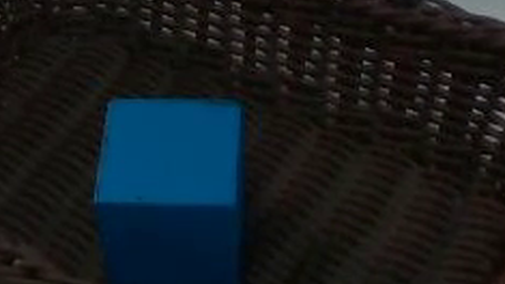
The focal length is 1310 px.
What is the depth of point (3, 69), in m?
0.567
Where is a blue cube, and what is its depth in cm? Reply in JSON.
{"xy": [170, 177], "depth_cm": 45.2}
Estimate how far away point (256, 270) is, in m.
0.489
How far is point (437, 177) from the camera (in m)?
0.512
